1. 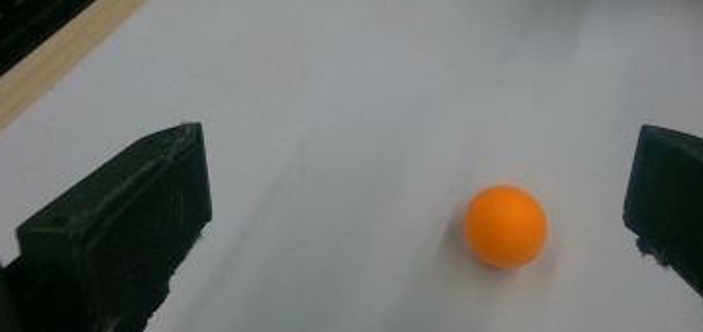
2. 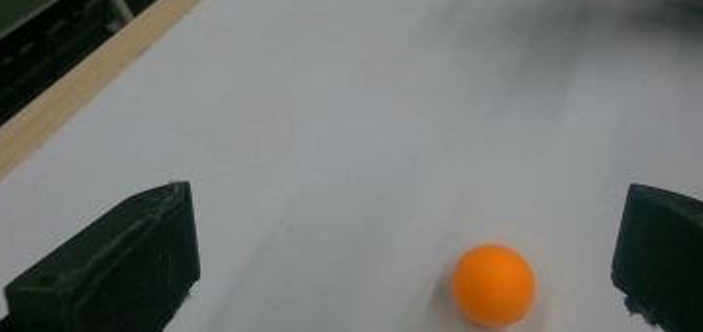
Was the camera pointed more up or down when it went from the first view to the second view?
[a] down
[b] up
[b]
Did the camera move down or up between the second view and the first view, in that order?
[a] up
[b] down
[b]
